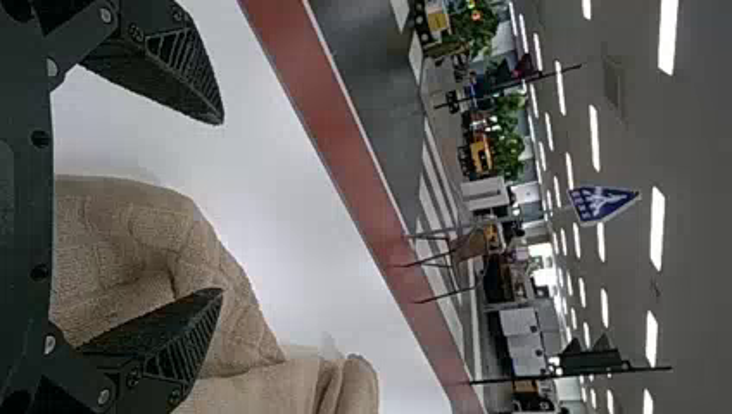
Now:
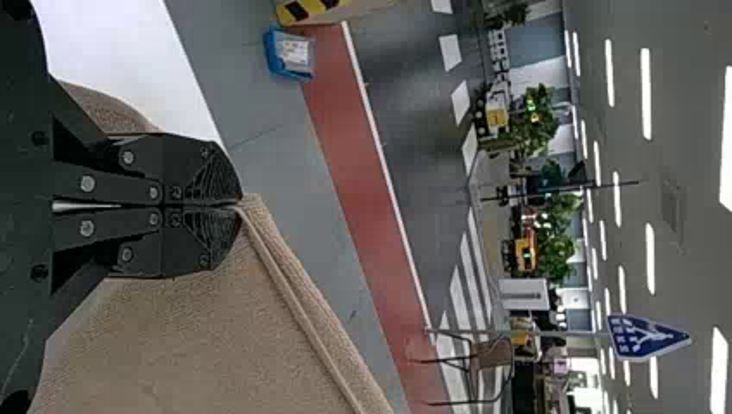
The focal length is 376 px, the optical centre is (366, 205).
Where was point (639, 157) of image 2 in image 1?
[581, 39]
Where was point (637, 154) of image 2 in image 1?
[579, 36]
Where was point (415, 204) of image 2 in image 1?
[374, 117]
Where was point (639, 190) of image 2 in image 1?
[581, 74]
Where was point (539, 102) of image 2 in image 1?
[477, 0]
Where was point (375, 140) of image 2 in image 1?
[324, 48]
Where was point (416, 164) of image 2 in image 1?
[369, 75]
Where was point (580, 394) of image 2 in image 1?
[539, 274]
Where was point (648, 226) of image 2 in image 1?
[591, 108]
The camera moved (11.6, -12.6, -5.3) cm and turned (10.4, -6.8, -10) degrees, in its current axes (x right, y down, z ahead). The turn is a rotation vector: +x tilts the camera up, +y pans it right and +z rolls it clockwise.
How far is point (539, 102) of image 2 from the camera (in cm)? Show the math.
In image 1: (477, 0)
Lens distortion: small
With the camera's turn undone = (477, 0) rotated by (-10.4, 6.8, 10) degrees = (545, 99)
Shift in x = 545 - 539 = 6 px, too small to triangulate
Estimated depth ≈ 908.9 cm
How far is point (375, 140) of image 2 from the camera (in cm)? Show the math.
In image 1: (324, 48)
Lens distortion: small
With the camera's turn undone = (324, 48) rotated by (-10.4, 6.8, 10) degrees = (390, 123)
Shift in y = 123 - 140 = -17 px
Pixels from centre = 123 - 205 = -82 px
Depth = (focal length * move down - pixels from centre * move ahead) / shift = (376 * (-12.6) - (-82) * (-5.3)) / (-17) = (-4737.6 - 434.6) / (-17) = -5172.2 / (-17) = 304.2 cm
